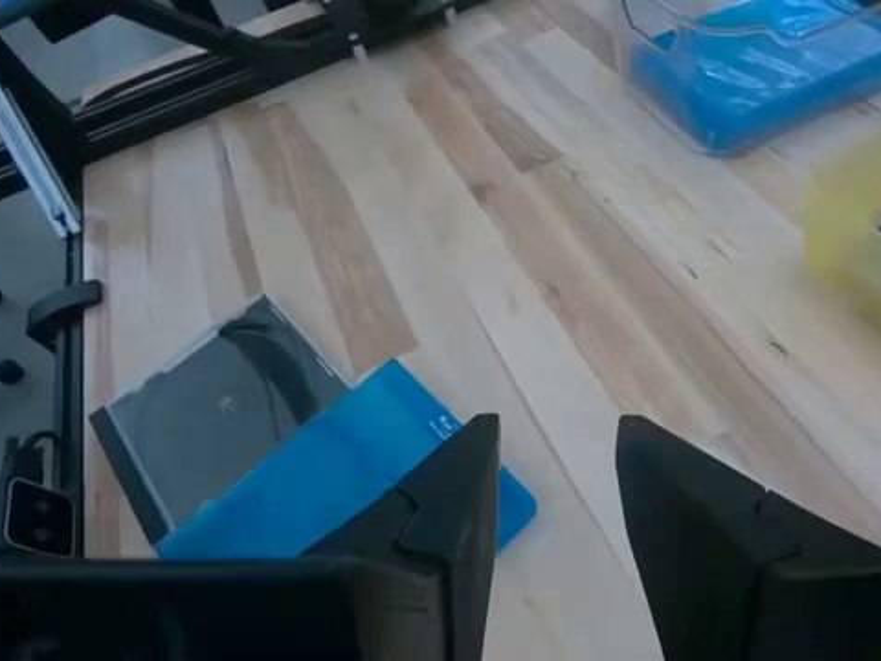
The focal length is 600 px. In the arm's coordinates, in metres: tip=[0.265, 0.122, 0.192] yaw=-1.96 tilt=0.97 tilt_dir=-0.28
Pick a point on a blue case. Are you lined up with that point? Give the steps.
Blue case: pixel (311, 496)
Spot straight below the gripper: (596, 626)
Error right in the image ≈ -0.157 m
Error up in the image ≈ 0.069 m
Image right, in the arm's axes = (cos(yaw), sin(yaw)) = (cos(-1.96), sin(-1.96)) = (-0.379, -0.925)
Image up, in the arm's axes = (-sin(yaw), cos(yaw)) = (0.925, -0.379)
Move = error right × image right + error up × image up = -0.157 × (-0.379, -0.925) + 0.069 × (0.925, -0.379) = (0.123, 0.119) m
New position = tip + move = (0.265, 0.122) + (0.123, 0.119) = (0.388, 0.241) m
Distance to move = √(0.123² + 0.119²) = 0.171 m
Lined up (within 0.02 m)? 0.171 ≥ 0.02, so no
